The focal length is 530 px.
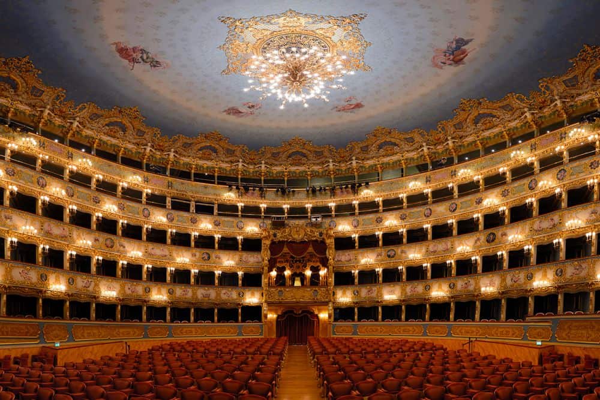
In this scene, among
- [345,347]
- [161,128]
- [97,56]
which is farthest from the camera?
[161,128]

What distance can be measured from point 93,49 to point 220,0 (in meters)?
6.42

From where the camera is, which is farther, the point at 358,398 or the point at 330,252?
the point at 330,252

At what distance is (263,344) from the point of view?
67.5 feet

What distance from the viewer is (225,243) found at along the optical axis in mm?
33469

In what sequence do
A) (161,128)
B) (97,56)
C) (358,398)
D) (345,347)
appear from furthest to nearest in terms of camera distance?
(161,128) > (97,56) > (345,347) > (358,398)

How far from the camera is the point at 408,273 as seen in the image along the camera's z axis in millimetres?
31969

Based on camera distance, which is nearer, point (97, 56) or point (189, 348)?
point (189, 348)

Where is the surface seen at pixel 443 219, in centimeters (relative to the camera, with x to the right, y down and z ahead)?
(798, 110, 2938)

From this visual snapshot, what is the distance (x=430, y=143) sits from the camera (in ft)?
102

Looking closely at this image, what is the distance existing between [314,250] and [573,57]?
1691 centimetres

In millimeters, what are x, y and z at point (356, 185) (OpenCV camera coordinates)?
(3510, -938, 32969)

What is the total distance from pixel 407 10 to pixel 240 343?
48.6ft

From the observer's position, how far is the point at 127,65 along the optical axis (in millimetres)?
23109

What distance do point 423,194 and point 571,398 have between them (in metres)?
23.8

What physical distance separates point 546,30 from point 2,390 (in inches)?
811

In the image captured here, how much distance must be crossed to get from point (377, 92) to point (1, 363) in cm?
1968

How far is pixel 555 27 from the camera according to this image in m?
19.8

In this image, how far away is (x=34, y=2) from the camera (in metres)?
18.2

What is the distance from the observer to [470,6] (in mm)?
19016

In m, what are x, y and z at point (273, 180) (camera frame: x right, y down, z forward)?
(-1.76, -1.30, 35.59)

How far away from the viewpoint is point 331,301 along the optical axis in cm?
3098

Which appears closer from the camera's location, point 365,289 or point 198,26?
point 198,26
